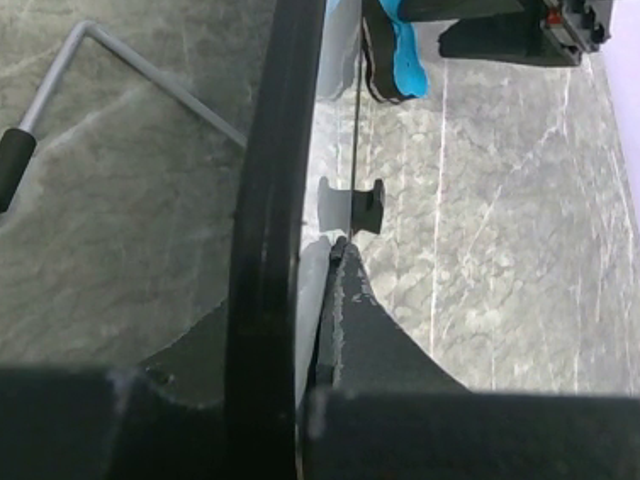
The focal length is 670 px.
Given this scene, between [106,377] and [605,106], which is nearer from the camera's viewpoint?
[106,377]

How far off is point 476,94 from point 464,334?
18.6cm

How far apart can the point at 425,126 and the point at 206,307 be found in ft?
0.72

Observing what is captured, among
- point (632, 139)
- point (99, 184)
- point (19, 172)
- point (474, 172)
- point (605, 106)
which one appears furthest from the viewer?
point (632, 139)

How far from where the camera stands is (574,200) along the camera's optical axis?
0.62 meters

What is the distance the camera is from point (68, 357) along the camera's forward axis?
0.24 m

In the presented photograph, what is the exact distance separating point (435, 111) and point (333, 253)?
0.34m

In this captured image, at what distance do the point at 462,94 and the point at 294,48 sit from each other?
1.403 feet

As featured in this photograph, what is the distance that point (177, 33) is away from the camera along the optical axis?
290 millimetres

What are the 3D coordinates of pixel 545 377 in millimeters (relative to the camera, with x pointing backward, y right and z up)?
(-514, 173, -105)

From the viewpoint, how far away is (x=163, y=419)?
1.67 inches

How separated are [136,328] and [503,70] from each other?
40.4cm

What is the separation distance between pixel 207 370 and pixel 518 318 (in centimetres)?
44.8

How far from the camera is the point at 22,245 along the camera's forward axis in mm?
229

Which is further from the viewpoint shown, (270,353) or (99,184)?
(99,184)

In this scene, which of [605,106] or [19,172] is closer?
[19,172]

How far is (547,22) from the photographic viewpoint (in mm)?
335

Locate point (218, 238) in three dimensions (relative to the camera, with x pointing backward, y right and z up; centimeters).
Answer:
(-29.3, -4.4, 0.1)

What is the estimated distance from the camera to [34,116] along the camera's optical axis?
0.24 m

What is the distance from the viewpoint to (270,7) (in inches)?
13.29

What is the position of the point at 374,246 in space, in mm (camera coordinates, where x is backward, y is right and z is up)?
(-375, 31, -3)

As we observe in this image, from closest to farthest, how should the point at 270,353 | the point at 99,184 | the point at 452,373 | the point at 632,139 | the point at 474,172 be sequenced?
the point at 270,353, the point at 99,184, the point at 452,373, the point at 474,172, the point at 632,139

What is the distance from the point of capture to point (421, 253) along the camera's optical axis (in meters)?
0.41
